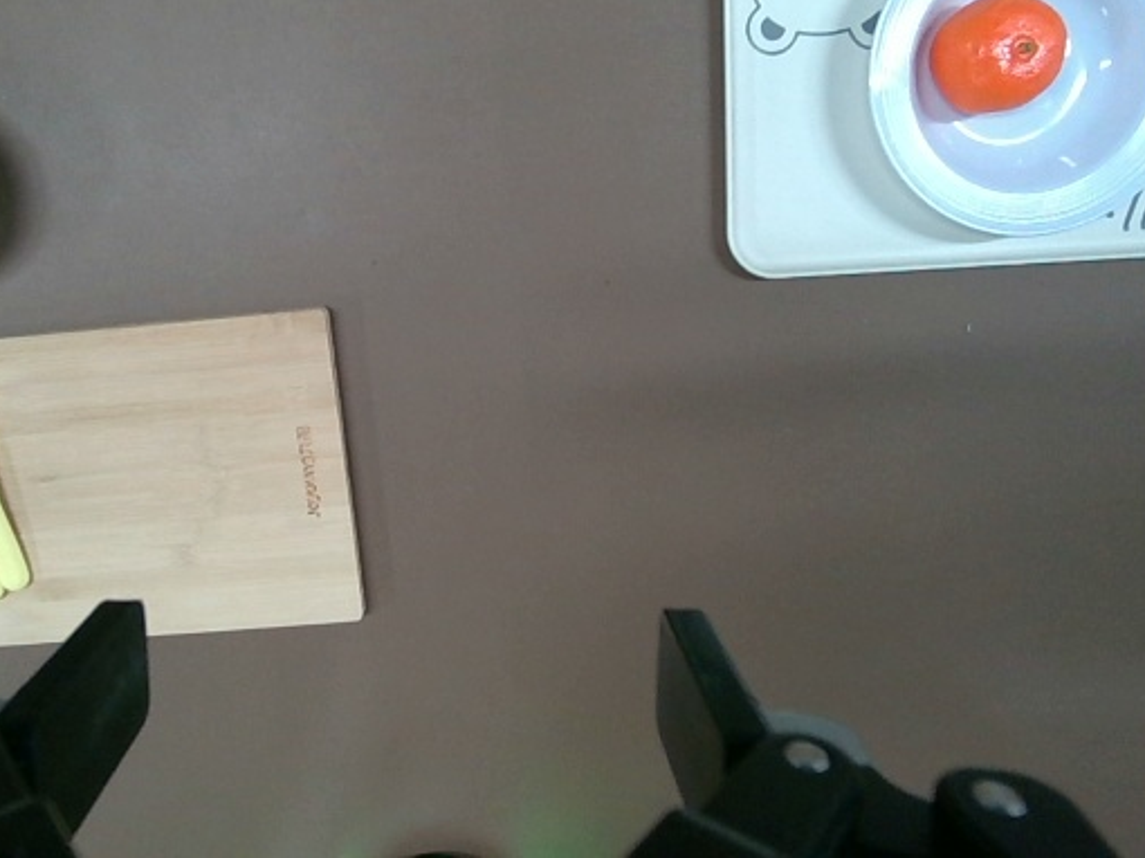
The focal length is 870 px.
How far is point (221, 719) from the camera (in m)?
0.685
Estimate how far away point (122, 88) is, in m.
0.611
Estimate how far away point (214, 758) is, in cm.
69.1
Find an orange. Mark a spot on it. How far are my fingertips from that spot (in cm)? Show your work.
Where the fingertips would meet: at (403, 657), depth ~ 16.4 cm
Orange: at (997, 50), depth ~ 54.9 cm
Ahead = object depth - fingertip depth = 54.9 - 16.4 = 38.5 cm
Right of the fingertips ~ 35.4 cm
Down from the fingertips ~ -23.9 cm
Total distance = sqrt(ahead**2 + right**2 + down**2) = sqrt(38.5**2 + 35.4**2 + (-23.9)**2) = 57.5 cm
